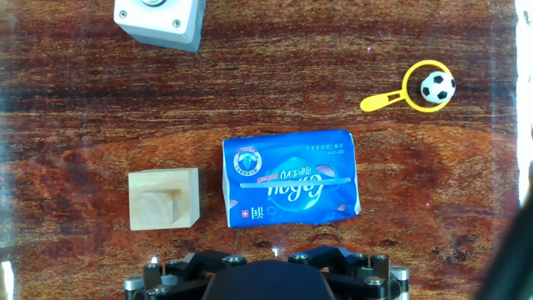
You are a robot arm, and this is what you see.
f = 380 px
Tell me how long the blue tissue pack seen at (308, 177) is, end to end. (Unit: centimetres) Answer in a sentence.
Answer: The span of the blue tissue pack seen at (308, 177) along its longest direction is 14.1 cm.
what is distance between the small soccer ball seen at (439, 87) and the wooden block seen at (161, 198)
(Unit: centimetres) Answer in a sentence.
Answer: Measured point to point, the small soccer ball seen at (439, 87) and the wooden block seen at (161, 198) are 31.5 cm apart.
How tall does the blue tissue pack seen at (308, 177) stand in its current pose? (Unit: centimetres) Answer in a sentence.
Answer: As it sits, the blue tissue pack seen at (308, 177) is 5.5 cm tall.
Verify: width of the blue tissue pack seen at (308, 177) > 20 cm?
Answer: no
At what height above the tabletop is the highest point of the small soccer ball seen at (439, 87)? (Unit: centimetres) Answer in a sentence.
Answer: The top of the small soccer ball seen at (439, 87) is 3.5 cm above the tabletop.
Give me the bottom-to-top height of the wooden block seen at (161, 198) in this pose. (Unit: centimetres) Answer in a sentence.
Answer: The wooden block seen at (161, 198) stands 9.2 cm high.
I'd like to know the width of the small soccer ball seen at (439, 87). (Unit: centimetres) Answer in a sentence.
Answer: Side to side, the width of the small soccer ball seen at (439, 87) is about 3.4 cm.
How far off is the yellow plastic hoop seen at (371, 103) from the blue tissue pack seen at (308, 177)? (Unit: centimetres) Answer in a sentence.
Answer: The blue tissue pack seen at (308, 177) and the yellow plastic hoop seen at (371, 103) sit about 12.5 cm from each other.
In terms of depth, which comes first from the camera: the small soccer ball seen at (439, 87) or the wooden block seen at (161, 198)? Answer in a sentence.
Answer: Of the small soccer ball seen at (439, 87) and the wooden block seen at (161, 198), the shallower in depth is the wooden block.
